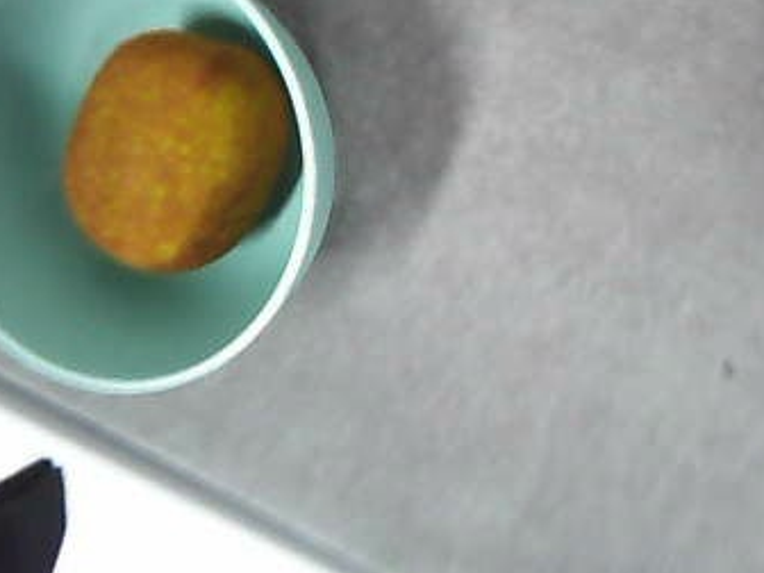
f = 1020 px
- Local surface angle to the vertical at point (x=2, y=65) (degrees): 18
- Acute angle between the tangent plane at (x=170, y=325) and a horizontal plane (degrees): 66
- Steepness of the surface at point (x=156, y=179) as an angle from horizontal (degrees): 10
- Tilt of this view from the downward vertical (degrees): 22
